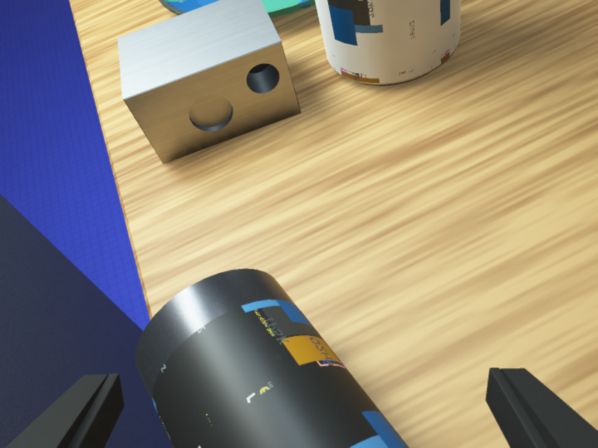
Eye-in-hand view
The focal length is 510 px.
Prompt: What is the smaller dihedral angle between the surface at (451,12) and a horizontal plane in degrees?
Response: 90

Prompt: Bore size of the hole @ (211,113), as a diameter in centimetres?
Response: 2

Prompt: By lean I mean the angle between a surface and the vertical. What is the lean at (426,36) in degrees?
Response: 0

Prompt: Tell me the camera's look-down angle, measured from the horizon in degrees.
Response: 50

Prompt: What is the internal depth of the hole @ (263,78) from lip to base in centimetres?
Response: 2

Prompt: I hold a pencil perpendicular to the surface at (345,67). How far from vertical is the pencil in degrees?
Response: 90

